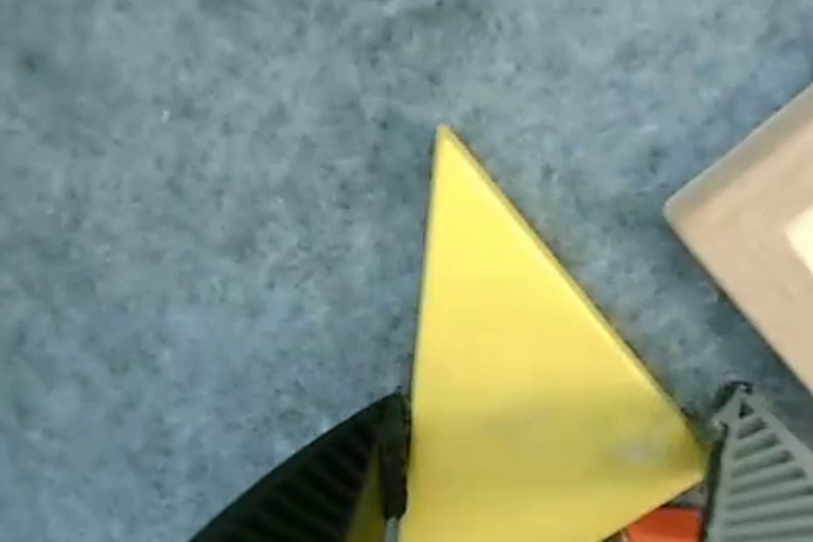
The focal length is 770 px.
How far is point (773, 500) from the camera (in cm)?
9.5
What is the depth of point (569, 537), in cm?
12.3
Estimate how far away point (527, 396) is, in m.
0.115
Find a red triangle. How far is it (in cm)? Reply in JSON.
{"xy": [662, 537], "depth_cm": 12.3}
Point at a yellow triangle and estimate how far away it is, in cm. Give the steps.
Position in the image: (549, 440)
Edges: (413, 395), (683, 420)
Size in pixels = sqrt((683 - 413)^2 + (420 - 395)^2) = 271 px
Actual size: about 4.0 cm
Depth = focal length * actual size / size in pixels = 770 * 4.0 / 271 = 11.4 cm
